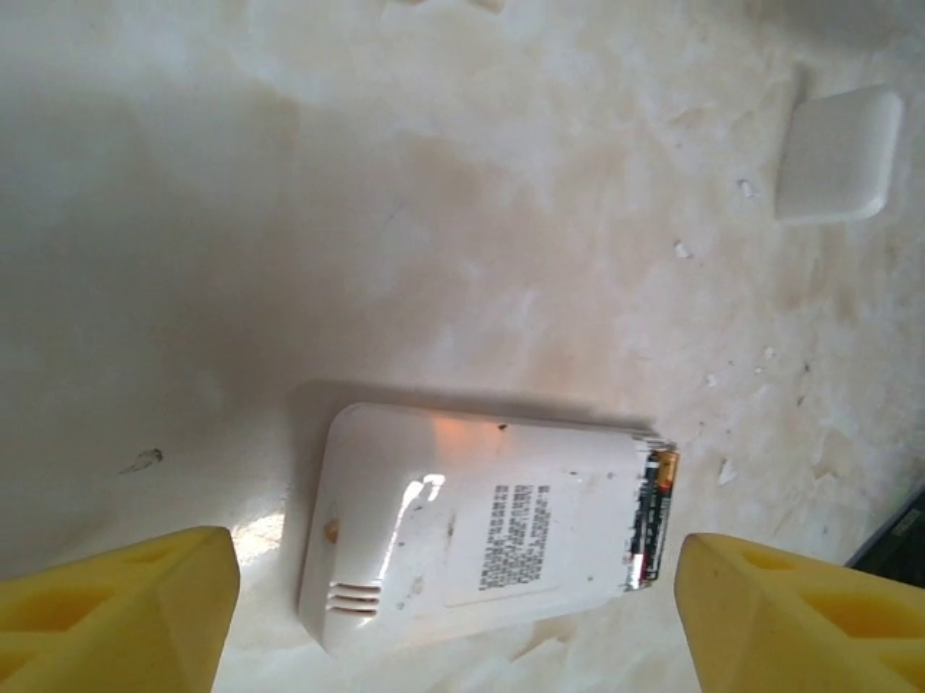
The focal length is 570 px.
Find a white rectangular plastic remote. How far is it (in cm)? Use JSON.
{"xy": [477, 527], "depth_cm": 13.2}
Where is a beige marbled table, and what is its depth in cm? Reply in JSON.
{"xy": [289, 217], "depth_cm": 11.9}
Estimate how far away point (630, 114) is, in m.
0.181
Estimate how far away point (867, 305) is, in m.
0.315
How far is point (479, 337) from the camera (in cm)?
15.1
